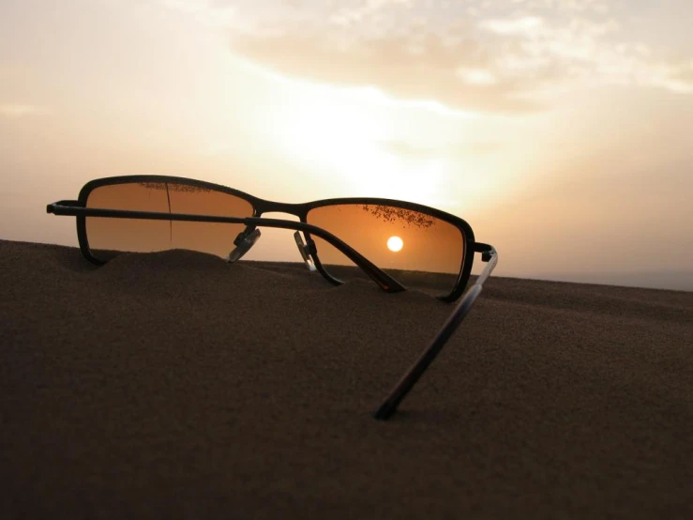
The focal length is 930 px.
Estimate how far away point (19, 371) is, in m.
0.21
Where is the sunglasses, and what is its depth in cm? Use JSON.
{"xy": [317, 239], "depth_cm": 33.6}
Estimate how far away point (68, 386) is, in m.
0.20
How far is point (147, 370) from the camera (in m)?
0.21
